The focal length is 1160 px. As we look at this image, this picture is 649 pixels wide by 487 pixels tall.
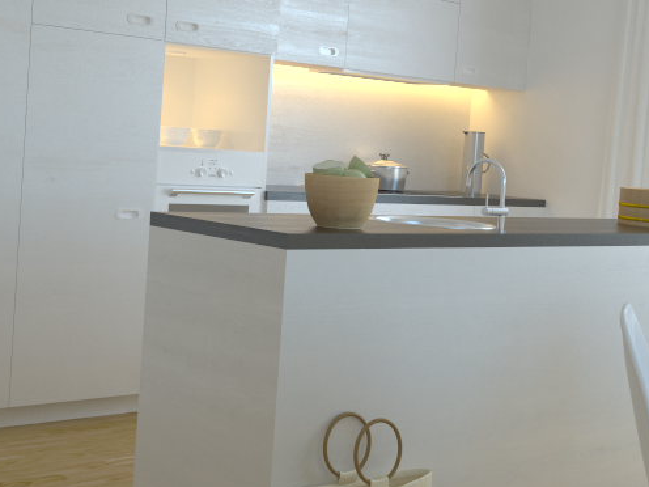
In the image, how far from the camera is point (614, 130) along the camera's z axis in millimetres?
6043

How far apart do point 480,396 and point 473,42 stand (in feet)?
10.6

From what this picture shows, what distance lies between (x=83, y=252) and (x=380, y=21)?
207 centimetres

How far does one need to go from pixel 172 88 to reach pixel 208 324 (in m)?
2.55

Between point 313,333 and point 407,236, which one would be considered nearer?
point 313,333

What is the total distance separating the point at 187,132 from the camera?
16.8 feet

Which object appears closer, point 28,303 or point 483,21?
point 28,303

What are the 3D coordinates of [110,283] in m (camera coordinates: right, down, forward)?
(-0.86, 0.16, 4.61)

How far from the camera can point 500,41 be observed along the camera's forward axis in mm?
6374

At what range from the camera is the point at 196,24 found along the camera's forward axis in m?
4.75

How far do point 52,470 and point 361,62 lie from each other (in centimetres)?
264

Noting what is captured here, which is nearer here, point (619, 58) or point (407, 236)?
point (407, 236)

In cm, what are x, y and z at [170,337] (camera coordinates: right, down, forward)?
(-43, 26, 320)

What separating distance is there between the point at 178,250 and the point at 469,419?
969 mm

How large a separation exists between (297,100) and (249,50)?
1011 mm

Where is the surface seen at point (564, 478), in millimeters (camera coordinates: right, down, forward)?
(754, 737, 3722)

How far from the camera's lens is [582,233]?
144 inches

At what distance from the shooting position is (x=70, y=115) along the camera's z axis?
4.40 meters

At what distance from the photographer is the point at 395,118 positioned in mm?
6442

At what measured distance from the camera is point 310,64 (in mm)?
5527

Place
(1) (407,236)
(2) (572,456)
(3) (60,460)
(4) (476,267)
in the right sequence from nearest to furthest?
1. (1) (407,236)
2. (4) (476,267)
3. (2) (572,456)
4. (3) (60,460)

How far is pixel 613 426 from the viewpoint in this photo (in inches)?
153

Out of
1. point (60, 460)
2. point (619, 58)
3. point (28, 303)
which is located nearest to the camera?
point (60, 460)
